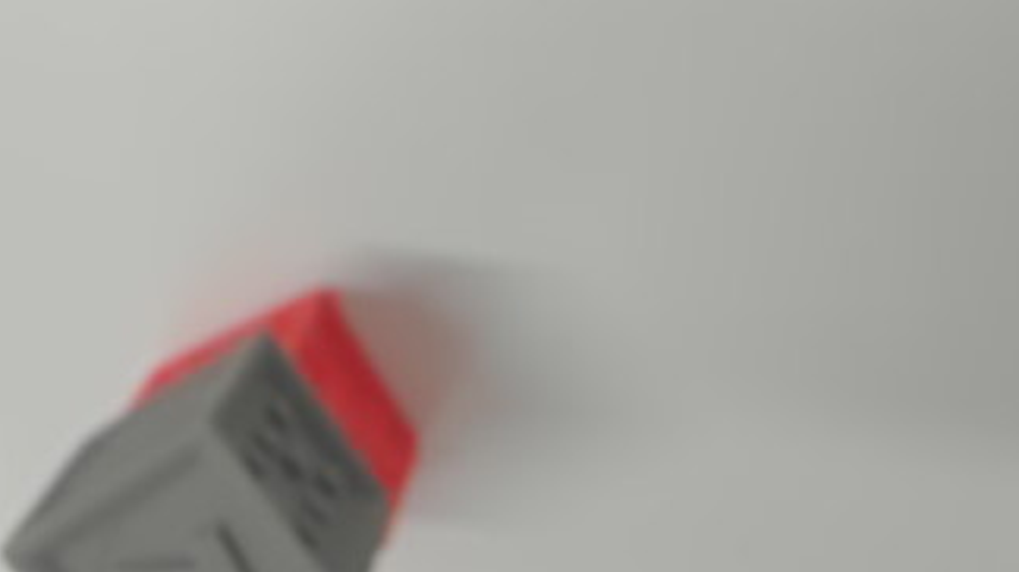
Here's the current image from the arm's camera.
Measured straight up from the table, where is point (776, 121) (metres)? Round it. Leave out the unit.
0.00
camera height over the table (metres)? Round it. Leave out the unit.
0.40
